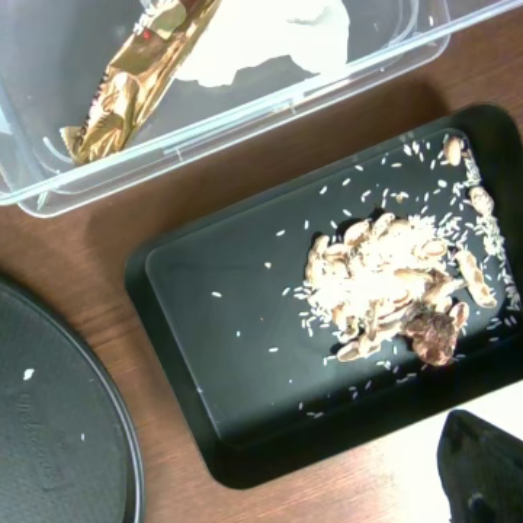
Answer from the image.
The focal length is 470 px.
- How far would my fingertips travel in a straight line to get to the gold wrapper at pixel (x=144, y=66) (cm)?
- About 24.5 cm
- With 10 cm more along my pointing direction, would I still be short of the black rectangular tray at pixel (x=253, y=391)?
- Yes
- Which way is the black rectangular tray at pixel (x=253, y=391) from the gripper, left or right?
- Right
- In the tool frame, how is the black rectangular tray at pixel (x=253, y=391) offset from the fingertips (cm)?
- Right by 3.0 cm, then down by 16.7 cm, then forward by 21.1 cm
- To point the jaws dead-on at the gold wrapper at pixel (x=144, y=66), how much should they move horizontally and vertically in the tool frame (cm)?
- Left by 4.2 cm, then up by 6.0 cm
